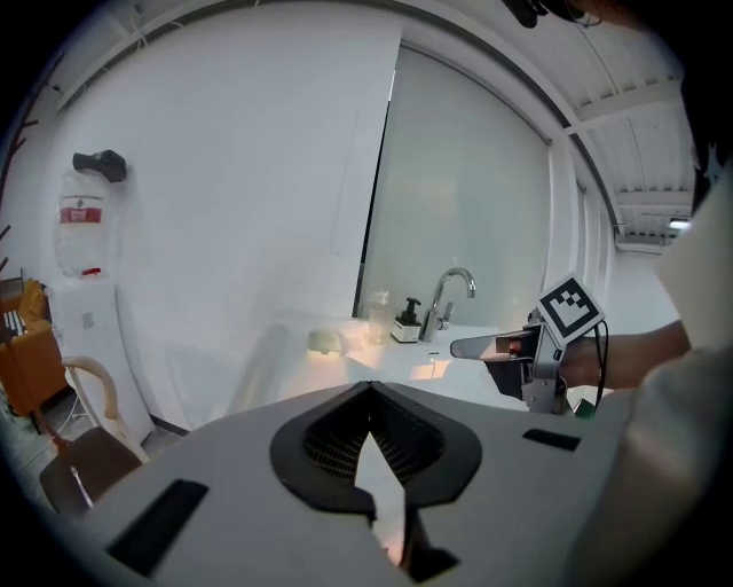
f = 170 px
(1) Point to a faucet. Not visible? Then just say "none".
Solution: (432, 320)
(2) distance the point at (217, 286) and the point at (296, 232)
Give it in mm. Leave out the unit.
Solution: 308
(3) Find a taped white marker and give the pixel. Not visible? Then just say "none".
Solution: none
